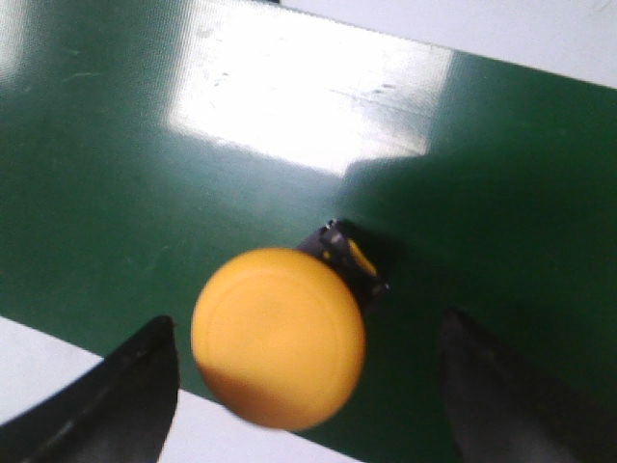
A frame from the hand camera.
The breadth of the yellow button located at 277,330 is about 3.7 centimetres.
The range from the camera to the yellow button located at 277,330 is 9.7 centimetres.
